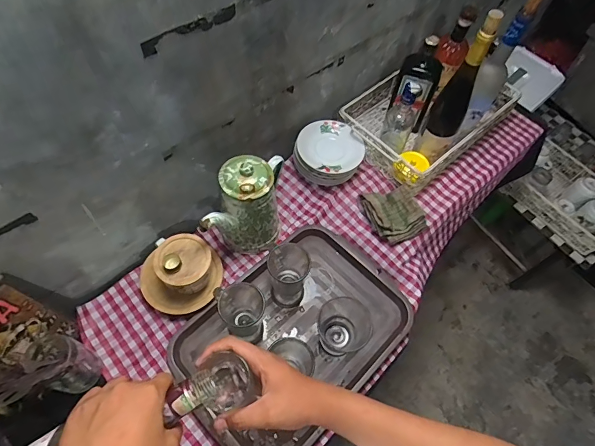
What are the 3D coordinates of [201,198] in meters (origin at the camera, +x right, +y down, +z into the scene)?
(-0.202, -0.051, 0.797)

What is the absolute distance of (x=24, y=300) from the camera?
594 mm

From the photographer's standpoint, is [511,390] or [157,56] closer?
[157,56]

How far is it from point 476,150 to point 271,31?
0.61 metres

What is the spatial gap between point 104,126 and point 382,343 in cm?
60.6

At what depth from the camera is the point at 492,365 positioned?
58.41 inches

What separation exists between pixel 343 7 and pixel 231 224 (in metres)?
0.44

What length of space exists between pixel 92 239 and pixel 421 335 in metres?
1.28

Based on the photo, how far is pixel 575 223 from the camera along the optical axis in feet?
4.15

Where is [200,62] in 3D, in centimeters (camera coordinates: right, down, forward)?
(-14.2, -23.4, 55.4)

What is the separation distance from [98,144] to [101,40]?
144 mm

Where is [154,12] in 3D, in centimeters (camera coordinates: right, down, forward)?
(-17.2, -25.3, 45.8)

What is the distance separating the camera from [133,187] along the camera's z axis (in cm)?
64.0

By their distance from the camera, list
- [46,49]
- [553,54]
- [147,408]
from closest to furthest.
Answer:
[147,408] → [46,49] → [553,54]

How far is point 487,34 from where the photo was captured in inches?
25.05

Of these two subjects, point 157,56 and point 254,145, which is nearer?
point 157,56

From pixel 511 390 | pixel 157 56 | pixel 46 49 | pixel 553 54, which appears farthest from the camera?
pixel 553 54

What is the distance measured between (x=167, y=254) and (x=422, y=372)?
115.9 centimetres

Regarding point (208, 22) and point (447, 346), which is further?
point (447, 346)

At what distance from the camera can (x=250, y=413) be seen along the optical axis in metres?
0.38

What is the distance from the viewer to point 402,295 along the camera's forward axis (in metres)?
0.79

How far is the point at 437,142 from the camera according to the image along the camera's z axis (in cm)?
84.4

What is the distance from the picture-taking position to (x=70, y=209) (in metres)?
0.57
